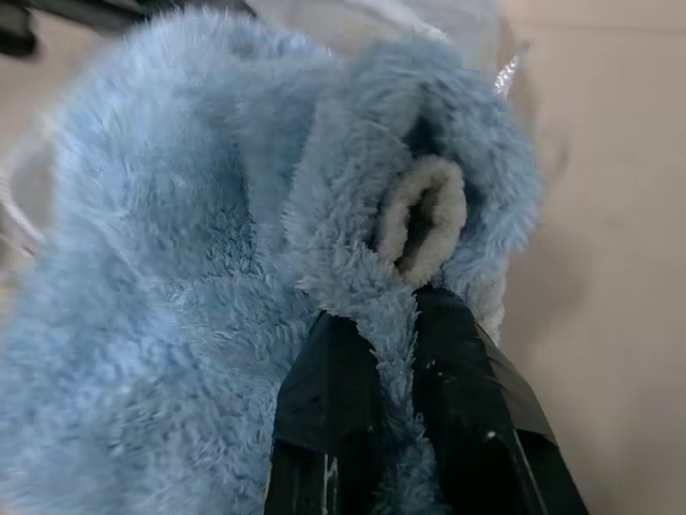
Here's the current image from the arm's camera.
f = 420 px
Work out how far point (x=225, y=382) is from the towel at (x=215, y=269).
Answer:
0.9 in
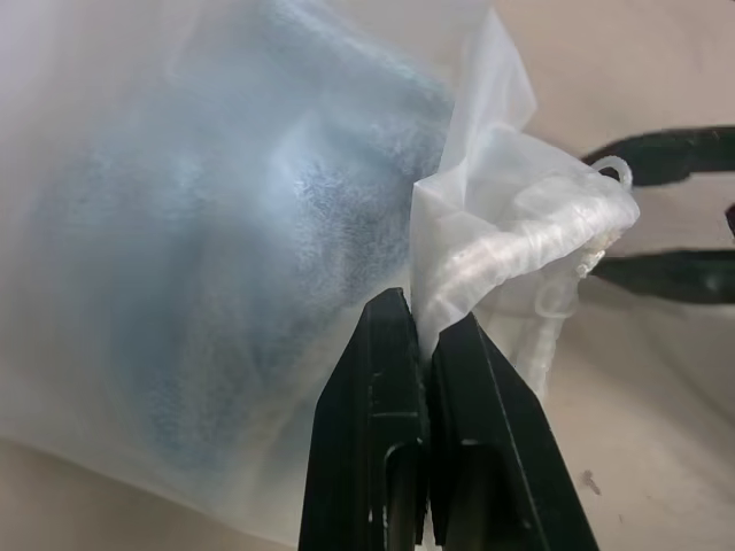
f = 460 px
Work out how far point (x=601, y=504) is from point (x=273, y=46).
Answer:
9.8 in
